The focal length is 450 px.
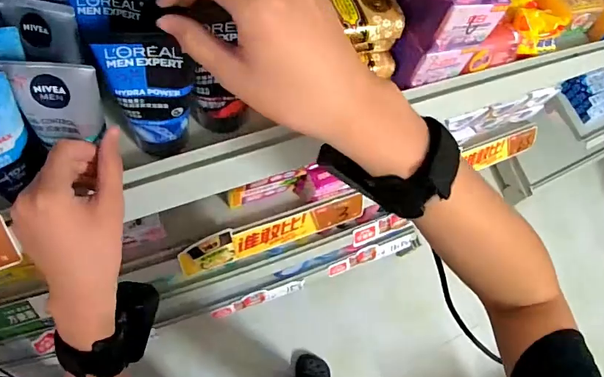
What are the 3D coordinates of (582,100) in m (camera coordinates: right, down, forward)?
(1.003, -0.299, 1.373)

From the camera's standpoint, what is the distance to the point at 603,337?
143.5 centimetres

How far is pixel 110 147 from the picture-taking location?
29.3 cm

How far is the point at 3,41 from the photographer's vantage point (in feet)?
0.826

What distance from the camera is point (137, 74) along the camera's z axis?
0.290m

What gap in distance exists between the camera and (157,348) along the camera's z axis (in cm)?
126.1

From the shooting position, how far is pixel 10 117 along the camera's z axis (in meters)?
0.263

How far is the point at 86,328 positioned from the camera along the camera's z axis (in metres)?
0.281

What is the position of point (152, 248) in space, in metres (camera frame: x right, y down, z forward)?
(-0.214, 0.088, 0.623)

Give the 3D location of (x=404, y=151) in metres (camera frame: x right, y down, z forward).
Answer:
(0.057, -0.020, 0.246)

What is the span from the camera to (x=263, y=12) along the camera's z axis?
0.670 ft

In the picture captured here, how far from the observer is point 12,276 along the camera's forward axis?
1.806 ft
